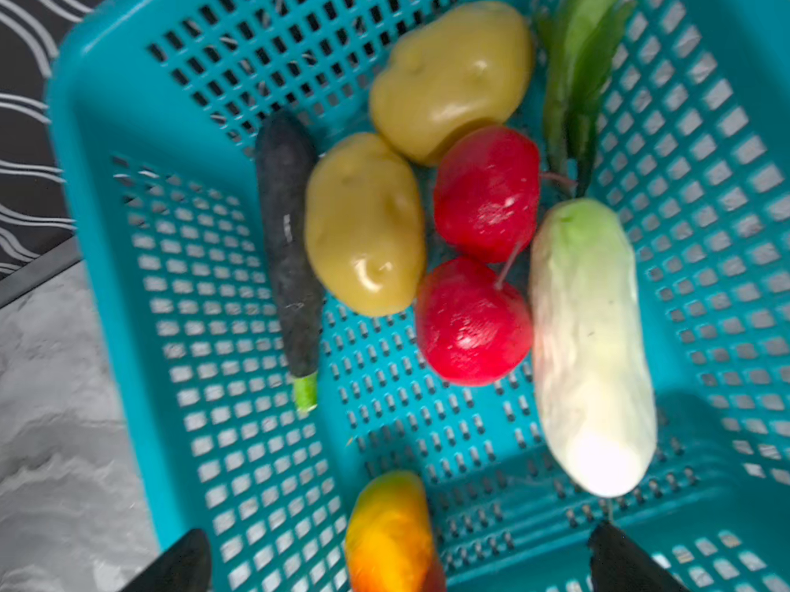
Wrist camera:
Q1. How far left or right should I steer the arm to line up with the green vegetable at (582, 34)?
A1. Roughly 7.5 cm to the right for the green vegetable at (582, 34).

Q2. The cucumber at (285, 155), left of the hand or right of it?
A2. It's left for the cucumber at (285, 155).

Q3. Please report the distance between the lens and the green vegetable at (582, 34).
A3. Looks like 15.7 cm.

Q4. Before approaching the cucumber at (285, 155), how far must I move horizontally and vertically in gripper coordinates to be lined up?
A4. Aligning the claw with the cucumber at (285, 155) in the gripper frame takes 6.4 cm to the left and 7.1 cm up.

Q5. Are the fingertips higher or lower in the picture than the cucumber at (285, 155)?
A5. In the picture, the fingertips appear lower than the cucumber at (285, 155).

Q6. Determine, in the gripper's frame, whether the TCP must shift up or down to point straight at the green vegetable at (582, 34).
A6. In the gripper's own frame, pointing straight at the green vegetable at (582, 34) requires the gripper to move up.

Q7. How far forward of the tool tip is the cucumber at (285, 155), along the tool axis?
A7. The cucumber at (285, 155) is 17.9 cm ahead.

